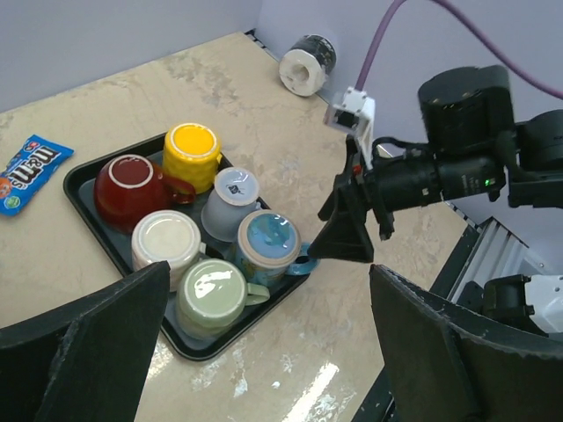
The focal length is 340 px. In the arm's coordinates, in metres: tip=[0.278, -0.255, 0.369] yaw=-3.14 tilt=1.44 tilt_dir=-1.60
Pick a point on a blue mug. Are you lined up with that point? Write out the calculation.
Blue mug: at (270, 252)
Where the gripper would land if it went straight down: (203, 382)
Error right in the picture ≈ 0.054 m
Error up in the picture ≈ 0.133 m
Picture right, in the arm's axes = (cos(yaw), sin(yaw)) = (cos(-3.14), sin(-3.14)) = (-1.000, -0.002)
Picture up, in the arm's axes = (-sin(yaw), cos(yaw)) = (0.002, -1.000)
Move = error right * picture right + error up * picture up = 0.054 * (-1.000, -0.002) + 0.133 * (0.002, -1.000) = (-0.054, -0.133) m
Target = tip + move = (0.278, -0.255) + (-0.054, -0.133) = (0.224, -0.388) m
Length of the move = sqrt((-0.054)^2 + (-0.133)^2) = 0.144 m
Lined up (within 0.02 m)? 0.144 >= 0.02, so no
